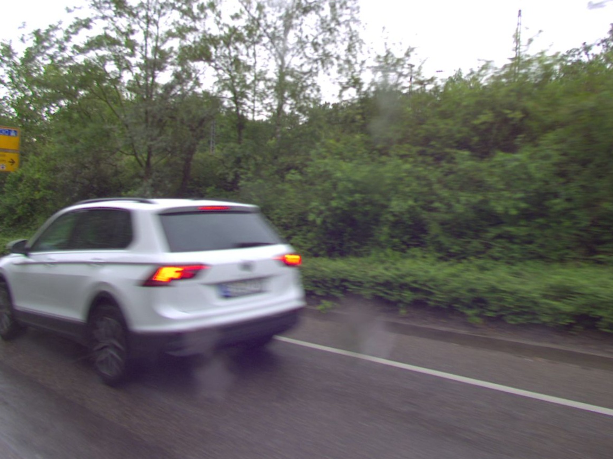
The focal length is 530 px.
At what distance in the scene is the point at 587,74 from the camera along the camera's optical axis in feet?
28.2

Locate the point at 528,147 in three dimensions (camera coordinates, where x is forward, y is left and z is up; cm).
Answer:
(768, -333, 119)

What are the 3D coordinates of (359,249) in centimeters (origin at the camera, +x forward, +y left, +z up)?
(419, -43, -16)

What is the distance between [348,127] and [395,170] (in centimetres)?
550

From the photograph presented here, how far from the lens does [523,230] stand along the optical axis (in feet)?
22.3

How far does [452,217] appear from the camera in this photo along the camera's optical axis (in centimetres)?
792

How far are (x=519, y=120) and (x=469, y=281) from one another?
413 cm

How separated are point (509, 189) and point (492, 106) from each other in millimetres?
2237

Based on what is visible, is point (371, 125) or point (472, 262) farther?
point (371, 125)

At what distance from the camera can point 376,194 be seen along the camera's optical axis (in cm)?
866

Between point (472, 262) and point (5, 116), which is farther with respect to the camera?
point (5, 116)

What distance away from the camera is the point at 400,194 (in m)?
8.54

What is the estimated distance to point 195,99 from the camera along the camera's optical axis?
11.6m

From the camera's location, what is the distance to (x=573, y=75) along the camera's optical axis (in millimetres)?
8026

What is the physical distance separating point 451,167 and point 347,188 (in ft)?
7.09

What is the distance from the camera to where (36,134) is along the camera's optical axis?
70.6 feet

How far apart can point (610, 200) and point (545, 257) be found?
109 centimetres

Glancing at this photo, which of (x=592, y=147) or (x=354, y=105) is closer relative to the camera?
(x=592, y=147)

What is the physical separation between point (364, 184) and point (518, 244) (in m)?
2.85

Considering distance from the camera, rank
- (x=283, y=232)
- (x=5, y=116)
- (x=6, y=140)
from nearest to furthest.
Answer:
(x=283, y=232)
(x=6, y=140)
(x=5, y=116)

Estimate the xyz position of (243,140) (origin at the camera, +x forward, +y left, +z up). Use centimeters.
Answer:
(1312, 154, 216)

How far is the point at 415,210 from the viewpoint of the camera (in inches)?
324

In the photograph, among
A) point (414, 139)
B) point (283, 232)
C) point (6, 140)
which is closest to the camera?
point (283, 232)
